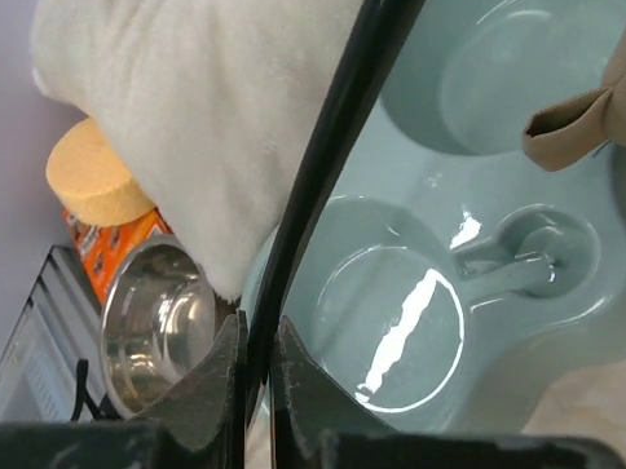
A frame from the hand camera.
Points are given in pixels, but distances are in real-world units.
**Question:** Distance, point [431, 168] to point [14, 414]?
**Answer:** Approximately 0.529 m

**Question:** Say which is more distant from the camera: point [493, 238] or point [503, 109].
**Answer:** Point [503, 109]

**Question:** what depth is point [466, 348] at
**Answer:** Approximately 0.206 m

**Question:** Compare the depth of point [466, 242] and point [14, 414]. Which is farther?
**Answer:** Point [14, 414]

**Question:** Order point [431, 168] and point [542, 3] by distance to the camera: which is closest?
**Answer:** Point [431, 168]

